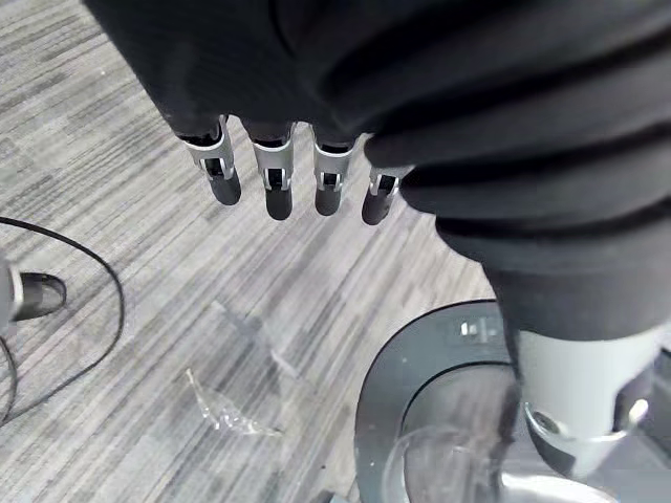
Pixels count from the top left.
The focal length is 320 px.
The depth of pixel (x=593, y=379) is 118 millimetres.
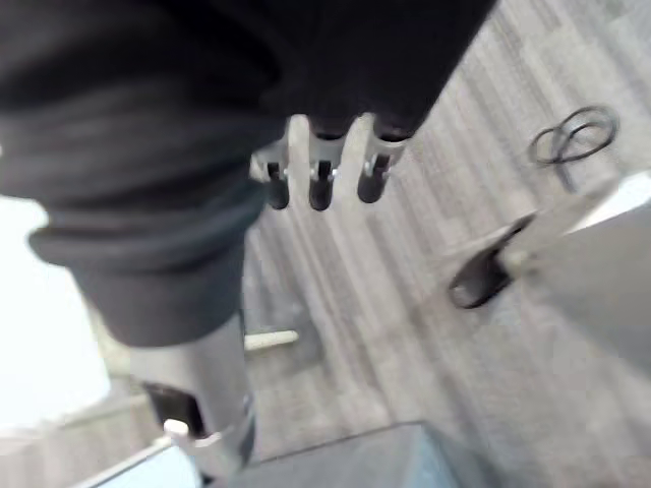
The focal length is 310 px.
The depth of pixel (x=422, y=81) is 73 millimetres.
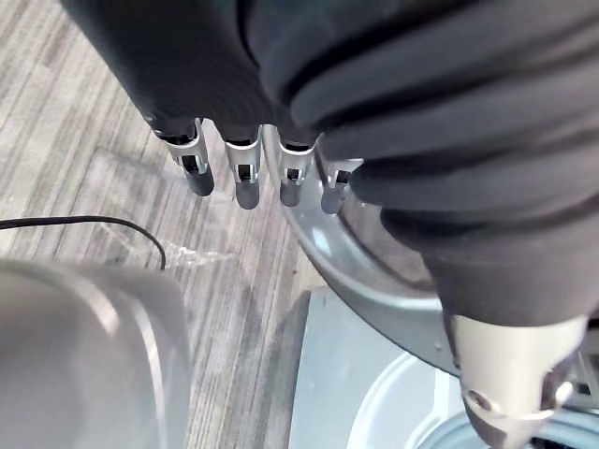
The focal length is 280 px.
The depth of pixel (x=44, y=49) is 475 millimetres.
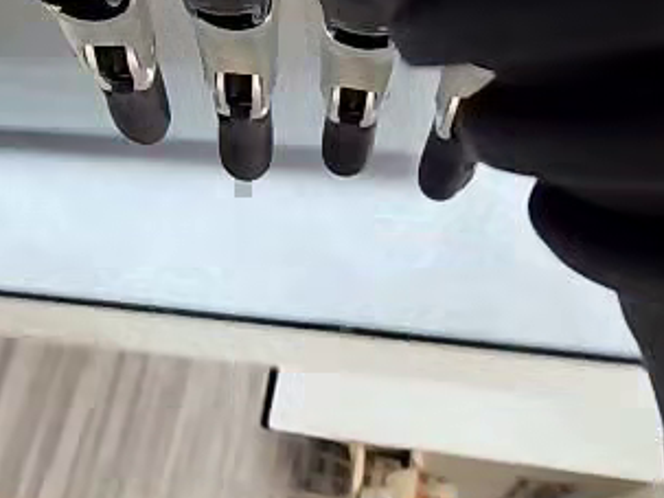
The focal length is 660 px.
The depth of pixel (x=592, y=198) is 78 millimetres.
